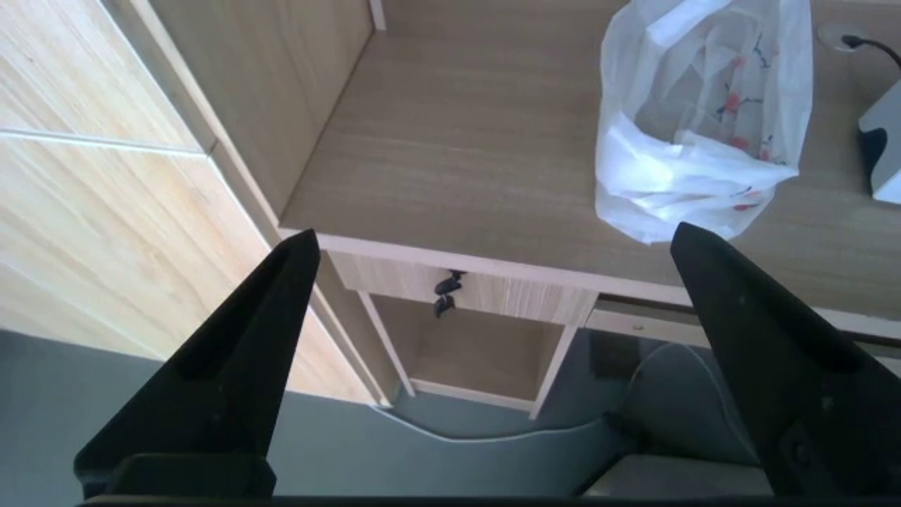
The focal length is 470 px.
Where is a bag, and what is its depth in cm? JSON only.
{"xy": [704, 114], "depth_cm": 51.5}
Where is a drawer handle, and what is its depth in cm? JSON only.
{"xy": [445, 289], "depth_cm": 47.5}
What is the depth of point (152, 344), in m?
0.898
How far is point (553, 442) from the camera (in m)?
1.027
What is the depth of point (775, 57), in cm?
45.4
